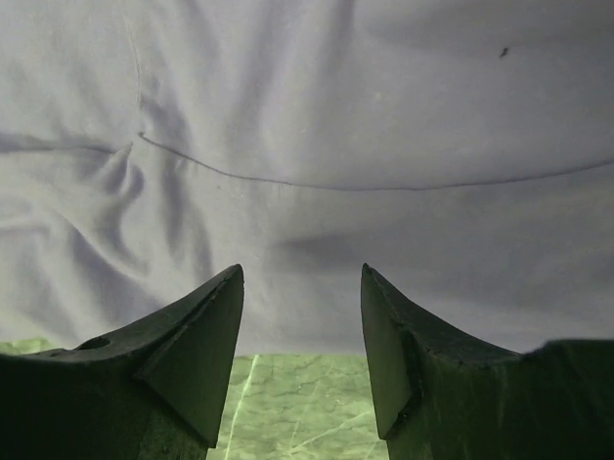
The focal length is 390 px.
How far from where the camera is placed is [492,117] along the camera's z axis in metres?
0.140

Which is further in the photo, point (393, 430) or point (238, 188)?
point (238, 188)

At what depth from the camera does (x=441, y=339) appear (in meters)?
0.079

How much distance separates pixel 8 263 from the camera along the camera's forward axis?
20.8cm

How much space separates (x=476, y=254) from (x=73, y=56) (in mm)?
189

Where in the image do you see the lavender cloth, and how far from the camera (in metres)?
(335, 93), 0.148 metres

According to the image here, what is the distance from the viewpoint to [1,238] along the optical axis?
0.204m

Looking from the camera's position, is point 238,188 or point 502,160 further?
point 238,188

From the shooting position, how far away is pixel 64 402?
50 millimetres

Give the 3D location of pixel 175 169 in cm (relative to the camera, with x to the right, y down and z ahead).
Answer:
(-5.8, -2.7, 17.1)

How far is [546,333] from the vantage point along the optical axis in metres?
0.163

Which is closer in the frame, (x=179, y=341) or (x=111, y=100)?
(x=179, y=341)

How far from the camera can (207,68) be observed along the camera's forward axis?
0.154 m

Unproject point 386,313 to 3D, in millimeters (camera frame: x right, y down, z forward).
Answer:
(20, 21, 97)

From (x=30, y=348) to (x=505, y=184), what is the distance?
0.268 meters

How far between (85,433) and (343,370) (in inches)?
5.89

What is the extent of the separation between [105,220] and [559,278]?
20.5 centimetres

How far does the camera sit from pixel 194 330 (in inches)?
3.61
